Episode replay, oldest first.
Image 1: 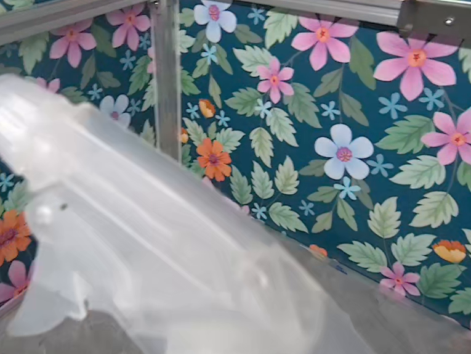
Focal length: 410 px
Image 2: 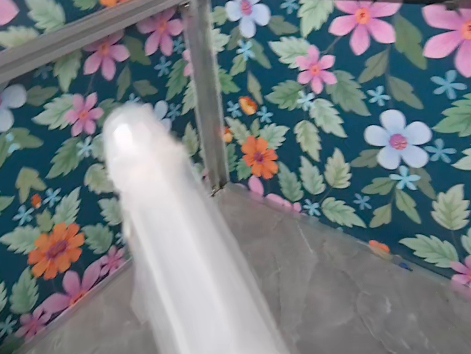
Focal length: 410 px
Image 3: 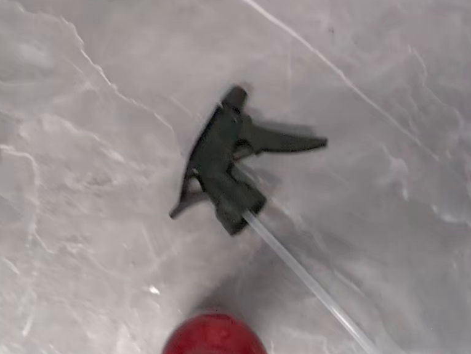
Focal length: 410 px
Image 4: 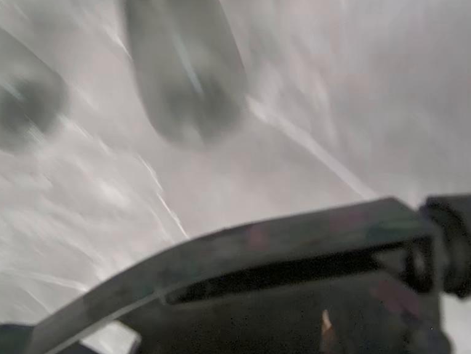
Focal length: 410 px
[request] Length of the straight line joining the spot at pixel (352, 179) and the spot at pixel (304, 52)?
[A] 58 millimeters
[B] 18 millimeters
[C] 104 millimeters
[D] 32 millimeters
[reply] C
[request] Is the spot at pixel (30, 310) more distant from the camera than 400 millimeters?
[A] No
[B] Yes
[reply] A
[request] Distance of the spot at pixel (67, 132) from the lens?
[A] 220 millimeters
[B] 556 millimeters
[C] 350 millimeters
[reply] C
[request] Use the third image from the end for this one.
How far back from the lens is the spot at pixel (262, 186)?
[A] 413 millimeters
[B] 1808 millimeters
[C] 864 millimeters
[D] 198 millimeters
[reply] C
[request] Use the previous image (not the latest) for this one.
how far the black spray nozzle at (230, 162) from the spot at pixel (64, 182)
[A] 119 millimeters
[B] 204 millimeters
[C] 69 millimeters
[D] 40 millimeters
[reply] A
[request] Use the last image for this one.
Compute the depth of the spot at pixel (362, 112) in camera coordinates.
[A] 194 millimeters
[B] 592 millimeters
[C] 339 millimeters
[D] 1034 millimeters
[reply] C
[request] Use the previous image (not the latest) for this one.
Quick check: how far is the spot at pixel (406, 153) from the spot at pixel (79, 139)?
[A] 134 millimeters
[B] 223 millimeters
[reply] B
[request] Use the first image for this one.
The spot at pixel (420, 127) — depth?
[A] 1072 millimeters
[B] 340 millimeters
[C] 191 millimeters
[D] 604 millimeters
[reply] D
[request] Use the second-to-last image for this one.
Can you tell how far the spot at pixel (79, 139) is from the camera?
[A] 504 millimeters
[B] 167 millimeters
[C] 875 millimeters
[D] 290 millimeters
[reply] D
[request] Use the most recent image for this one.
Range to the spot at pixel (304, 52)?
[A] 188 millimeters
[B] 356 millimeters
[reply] B
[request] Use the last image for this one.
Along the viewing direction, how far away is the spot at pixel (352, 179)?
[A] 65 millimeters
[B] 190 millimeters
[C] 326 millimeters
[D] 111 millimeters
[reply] C
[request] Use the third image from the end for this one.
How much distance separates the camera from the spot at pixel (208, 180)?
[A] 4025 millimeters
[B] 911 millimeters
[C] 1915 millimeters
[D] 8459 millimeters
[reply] B
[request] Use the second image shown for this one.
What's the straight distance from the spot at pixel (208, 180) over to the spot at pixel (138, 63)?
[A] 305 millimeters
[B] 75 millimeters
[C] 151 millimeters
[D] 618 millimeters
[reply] A
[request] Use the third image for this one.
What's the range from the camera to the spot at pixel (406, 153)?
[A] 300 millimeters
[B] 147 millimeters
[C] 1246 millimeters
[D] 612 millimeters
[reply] A
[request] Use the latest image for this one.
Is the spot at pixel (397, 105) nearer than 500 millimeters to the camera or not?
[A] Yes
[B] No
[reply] A
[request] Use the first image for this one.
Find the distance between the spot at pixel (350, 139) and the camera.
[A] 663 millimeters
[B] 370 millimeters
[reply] A
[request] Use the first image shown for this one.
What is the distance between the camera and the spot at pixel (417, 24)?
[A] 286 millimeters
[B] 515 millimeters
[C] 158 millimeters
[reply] B
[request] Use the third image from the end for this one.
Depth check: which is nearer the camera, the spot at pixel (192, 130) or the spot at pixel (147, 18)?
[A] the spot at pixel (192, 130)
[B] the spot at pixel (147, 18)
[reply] B
